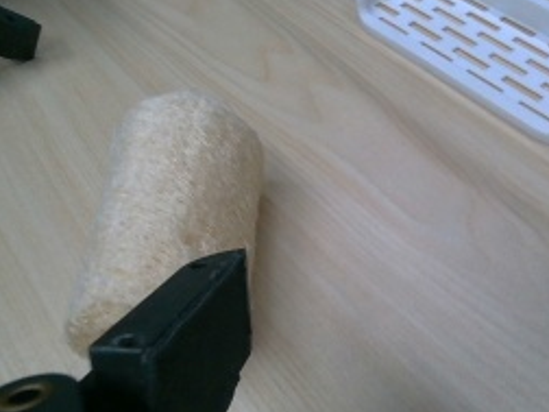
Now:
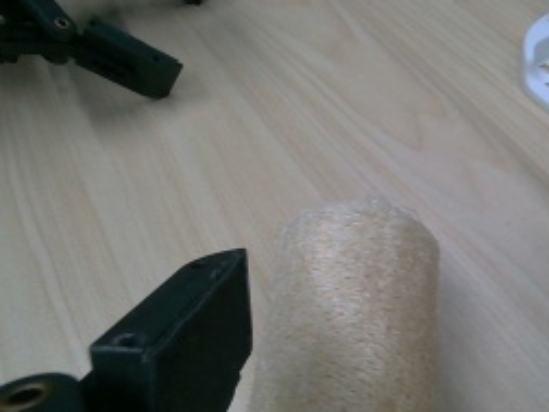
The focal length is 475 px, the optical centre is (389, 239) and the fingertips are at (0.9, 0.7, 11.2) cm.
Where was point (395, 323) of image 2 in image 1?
[200, 181]
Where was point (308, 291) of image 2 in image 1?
[124, 162]
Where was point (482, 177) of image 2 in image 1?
[320, 97]
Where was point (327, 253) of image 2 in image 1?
[141, 133]
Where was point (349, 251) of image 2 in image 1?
[160, 130]
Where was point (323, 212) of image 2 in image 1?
[141, 105]
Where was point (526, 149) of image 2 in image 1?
[359, 71]
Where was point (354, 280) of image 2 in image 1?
[163, 150]
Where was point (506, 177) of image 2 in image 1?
[341, 94]
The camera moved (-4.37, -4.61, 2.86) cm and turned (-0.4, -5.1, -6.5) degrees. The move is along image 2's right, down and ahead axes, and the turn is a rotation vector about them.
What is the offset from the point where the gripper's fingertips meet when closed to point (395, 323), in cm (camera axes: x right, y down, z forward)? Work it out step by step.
Match in image 1: (200, 181)
Lens distortion: small
Without the rotation = (200, 181) rotated by (0.4, 5.1, 6.5) degrees = (255, 161)
Parallax in y = 161 - 323 = -162 px
Pixels from centre = 161 - 239 = -78 px
Depth = (focal length * move down - pixels from centre * move ahead) / parallax = (475 * (-4.61) - (-78) * 2.86) / (-162) = (-2189.75 - (-223.08)) / (-162) = -1966.67 / (-162) = 12.1 cm
Right of the camera = (x - centre x) * depth / focal length = (395 - 389) * 12.1 / 475 = 0.2 cm
Down from the camera = (y - centre y) * depth / focal length = (323 - 239) * 12.1 / 475 = 2.1 cm
Offset = (right, down, depth) - fingertips = (0.2, 2.1, 12.1) - (0.9, 0.7, 11.2) = (-0.7, 1.4, 0.9) cm
Is that point where the fingertips would close? maybe
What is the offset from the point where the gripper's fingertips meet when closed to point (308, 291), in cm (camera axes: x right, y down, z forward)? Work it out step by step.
Match in image 1: (124, 162)
Lens distortion: small
Without the rotation = (124, 162) rotated by (0.4, 5.1, 6.5) degrees = (187, 136)
Parallax in y = 136 - 291 = -155 px
Pixels from centre = 136 - 239 = -103 px
Depth = (focal length * move down - pixels from centre * move ahead) / parallax = (475 * (-4.61) - (-103) * 2.86) / (-155) = (-2189.75 - (-294.58)) / (-155) = -1895.17 / (-155) = 12.2 cm
Right of the camera = (x - centre x) * depth / focal length = (308 - 389) * 12.2 / 475 = -2.1 cm
Down from the camera = (y - centre y) * depth / focal length = (291 - 239) * 12.2 / 475 = 1.3 cm
Offset = (right, down, depth) - fingertips = (-2.1, 1.3, 12.2) - (0.9, 0.7, 11.2) = (-3.0, 0.6, 1.0) cm
Is that point where the fingertips would close? maybe
